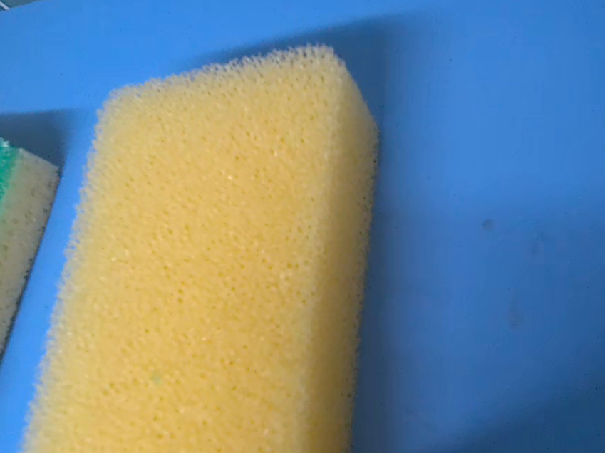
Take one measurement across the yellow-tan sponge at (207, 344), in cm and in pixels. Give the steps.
Real size ~ 7.1 cm
Edges: (55, 309), (354, 378)
Size in pixels = sqrt((354 - 55)**2 + (378 - 309)**2) = 307 px
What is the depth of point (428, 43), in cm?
12.6
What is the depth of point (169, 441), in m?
0.092
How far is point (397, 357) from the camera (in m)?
0.108
